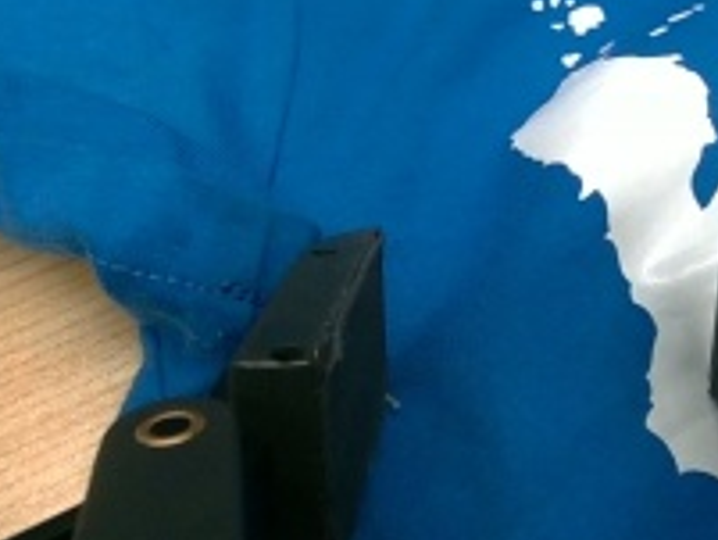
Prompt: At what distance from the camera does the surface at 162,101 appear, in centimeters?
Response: about 13.9 cm

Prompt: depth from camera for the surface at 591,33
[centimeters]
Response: about 13.3 cm

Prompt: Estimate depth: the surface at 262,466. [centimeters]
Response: about 7.3 cm

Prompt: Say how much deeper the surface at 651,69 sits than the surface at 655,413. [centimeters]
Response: about 3.1 cm

